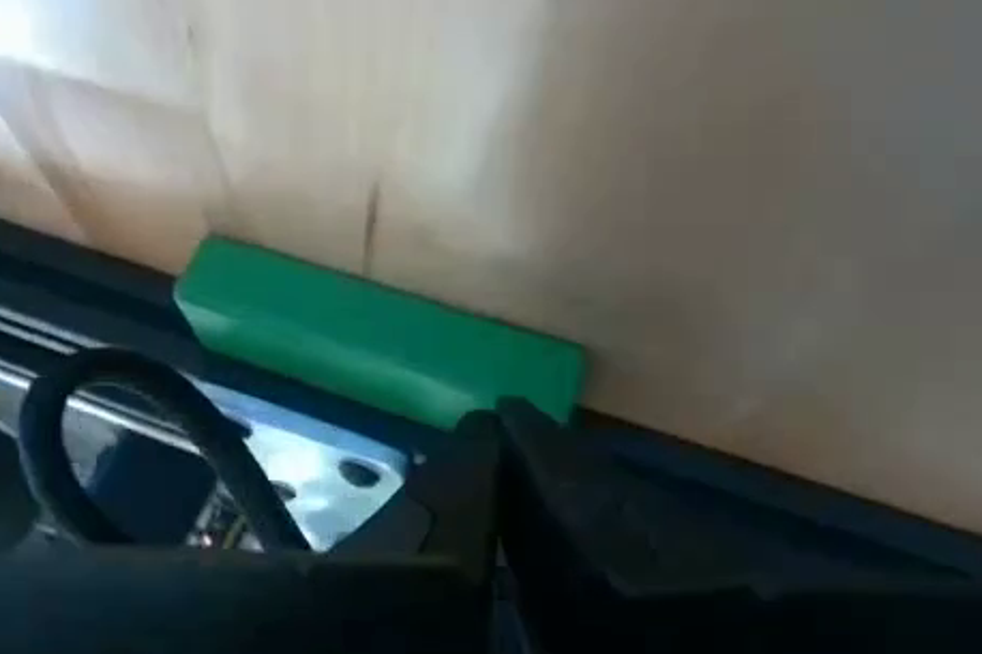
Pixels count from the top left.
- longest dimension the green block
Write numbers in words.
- Eight centimetres
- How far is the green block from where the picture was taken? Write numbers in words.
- Thirteen centimetres
